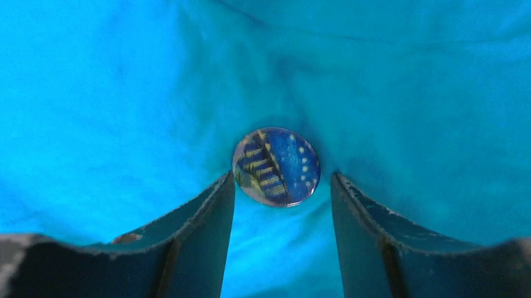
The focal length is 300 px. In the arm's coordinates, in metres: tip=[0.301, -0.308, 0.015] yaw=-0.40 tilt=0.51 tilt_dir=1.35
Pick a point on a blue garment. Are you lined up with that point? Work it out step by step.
Blue garment: pixel (411, 69)
Going straight down, the gripper lands at: (283, 179)
Offset right in the picture ~ 0.054 m
Offset up in the picture ~ 0.055 m
Picture right, in the arm's axes = (cos(yaw), sin(yaw)) = (cos(-0.40), sin(-0.40)) = (0.921, -0.389)
Picture up, in the arm's axes = (-sin(yaw), cos(yaw)) = (0.389, 0.921)
Move = offset right * picture right + offset up * picture up = 0.054 * (0.921, -0.389) + 0.055 * (0.389, 0.921) = (0.071, 0.030) m
Target = tip + move = (0.301, -0.308) + (0.071, 0.030) = (0.372, -0.278) m
Distance to move = sqrt(0.071**2 + 0.030**2) = 0.077 m
Lined up (within 0.02 m)? 0.077 >= 0.02, so no
